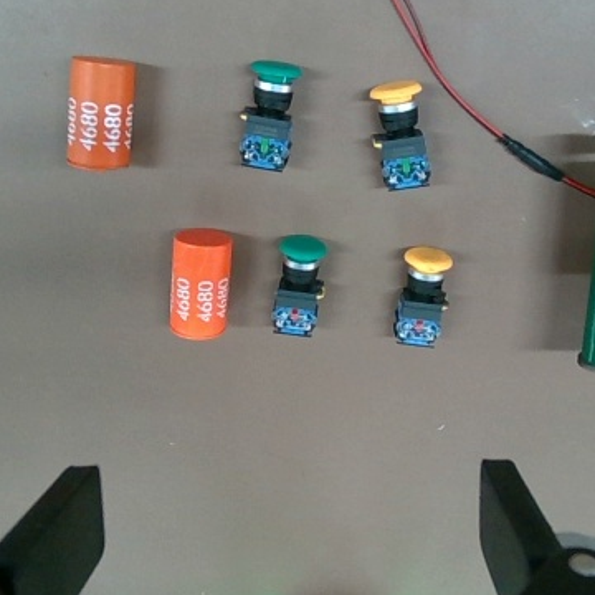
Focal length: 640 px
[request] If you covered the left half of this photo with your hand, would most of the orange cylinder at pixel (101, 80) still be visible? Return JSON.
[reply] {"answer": "no"}
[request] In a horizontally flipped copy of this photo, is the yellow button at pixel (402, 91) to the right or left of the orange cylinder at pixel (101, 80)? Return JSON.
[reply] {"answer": "left"}
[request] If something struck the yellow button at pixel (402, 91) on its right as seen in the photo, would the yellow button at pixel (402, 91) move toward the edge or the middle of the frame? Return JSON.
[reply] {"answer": "the middle"}
